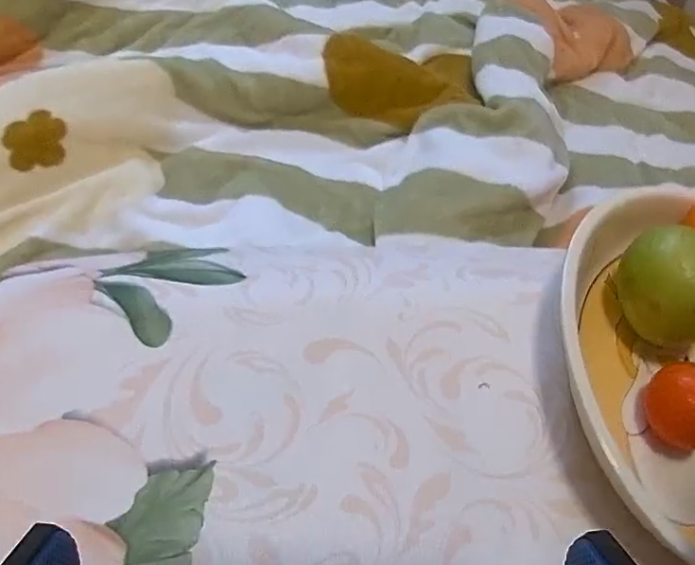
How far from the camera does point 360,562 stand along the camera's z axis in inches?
7.03

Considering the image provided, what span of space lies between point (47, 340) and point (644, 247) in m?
0.25

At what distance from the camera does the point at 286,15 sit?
0.63m

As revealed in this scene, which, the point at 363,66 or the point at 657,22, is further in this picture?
the point at 657,22

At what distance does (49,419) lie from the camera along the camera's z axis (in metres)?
0.19

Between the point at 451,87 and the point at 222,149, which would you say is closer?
the point at 222,149

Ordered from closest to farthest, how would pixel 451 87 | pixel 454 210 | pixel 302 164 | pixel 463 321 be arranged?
1. pixel 463 321
2. pixel 454 210
3. pixel 302 164
4. pixel 451 87

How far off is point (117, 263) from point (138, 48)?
47.9 centimetres

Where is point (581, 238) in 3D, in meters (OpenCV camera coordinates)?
(0.097, -0.021, 0.231)

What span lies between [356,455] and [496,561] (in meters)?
0.06

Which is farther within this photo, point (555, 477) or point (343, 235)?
point (343, 235)

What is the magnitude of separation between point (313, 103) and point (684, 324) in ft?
1.49

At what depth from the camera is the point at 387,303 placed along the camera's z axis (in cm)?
24.2

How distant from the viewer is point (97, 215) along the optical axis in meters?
0.49

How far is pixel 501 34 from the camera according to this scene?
65.2cm

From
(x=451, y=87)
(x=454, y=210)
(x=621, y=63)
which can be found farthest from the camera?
(x=621, y=63)

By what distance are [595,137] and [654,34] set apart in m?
0.39

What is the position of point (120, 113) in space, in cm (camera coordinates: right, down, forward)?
(-21.8, -17.2, 52.6)

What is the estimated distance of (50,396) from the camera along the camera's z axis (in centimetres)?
19.8

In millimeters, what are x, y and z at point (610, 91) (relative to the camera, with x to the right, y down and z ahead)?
(370, -281, 740)

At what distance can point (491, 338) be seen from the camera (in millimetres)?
239

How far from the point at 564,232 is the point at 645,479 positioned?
1.160 ft

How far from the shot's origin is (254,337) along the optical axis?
0.737 feet
